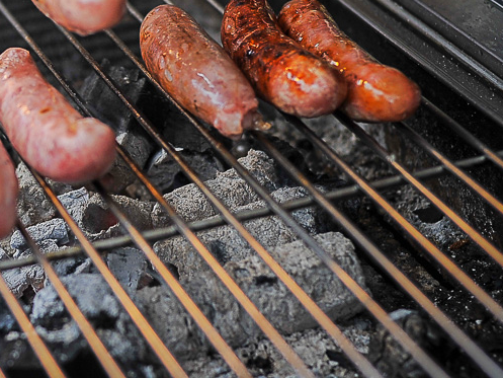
[request] Let me know the depth of the charcoal at pixel column 263, row 278. Report lengths in cm. Reply in plain English.
[reply] The charcoal at pixel column 263, row 278 sits about 91.2 cm away.
[request] Could you estimate how far the metal grill rod at pixel column 195, row 227 is from the camera (cm)? Reply in plain English.
[reply] Roughly 87.4 cm from the viewpoint.
